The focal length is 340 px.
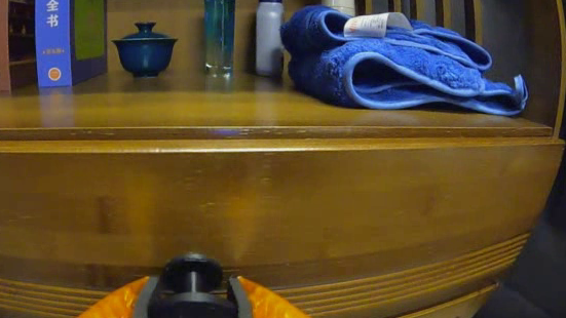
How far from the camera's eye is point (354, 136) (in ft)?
0.548

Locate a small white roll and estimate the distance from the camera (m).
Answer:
[376, 25], 0.211 m

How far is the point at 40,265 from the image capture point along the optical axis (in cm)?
12.9

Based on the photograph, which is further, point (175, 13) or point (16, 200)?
point (175, 13)

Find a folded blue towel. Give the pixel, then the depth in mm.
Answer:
(394, 70), 210 mm

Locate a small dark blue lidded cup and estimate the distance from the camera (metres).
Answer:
(146, 51), 0.338 metres

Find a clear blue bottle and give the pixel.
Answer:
(221, 22)

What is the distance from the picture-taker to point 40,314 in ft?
0.425

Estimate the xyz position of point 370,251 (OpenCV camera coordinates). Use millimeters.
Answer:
(50, 57, 175)

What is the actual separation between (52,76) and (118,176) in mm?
233

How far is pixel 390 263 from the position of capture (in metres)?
0.182

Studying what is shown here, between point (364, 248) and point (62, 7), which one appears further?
point (62, 7)

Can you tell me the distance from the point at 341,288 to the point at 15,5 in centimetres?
39.7

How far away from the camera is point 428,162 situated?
0.547ft

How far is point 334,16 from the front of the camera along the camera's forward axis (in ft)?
0.753

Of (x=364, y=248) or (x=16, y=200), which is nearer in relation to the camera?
(x=16, y=200)

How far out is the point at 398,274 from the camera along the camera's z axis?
0.185 m

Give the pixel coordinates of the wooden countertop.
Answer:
(191, 115)

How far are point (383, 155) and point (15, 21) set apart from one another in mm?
355

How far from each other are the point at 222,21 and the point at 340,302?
35.8cm

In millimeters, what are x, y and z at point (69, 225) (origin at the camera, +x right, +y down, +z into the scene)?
(-95, 36, 128)

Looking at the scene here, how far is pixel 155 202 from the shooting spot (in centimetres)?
13.5
